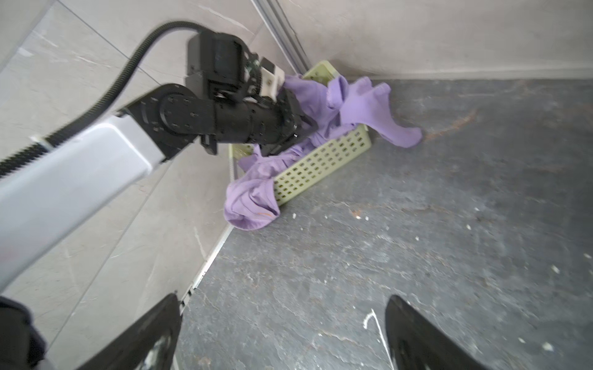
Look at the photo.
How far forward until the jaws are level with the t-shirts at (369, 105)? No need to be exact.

27 centimetres

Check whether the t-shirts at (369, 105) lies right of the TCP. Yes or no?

Yes

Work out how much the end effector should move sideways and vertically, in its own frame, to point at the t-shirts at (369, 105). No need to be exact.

Right 13 centimetres and up 5 centimetres

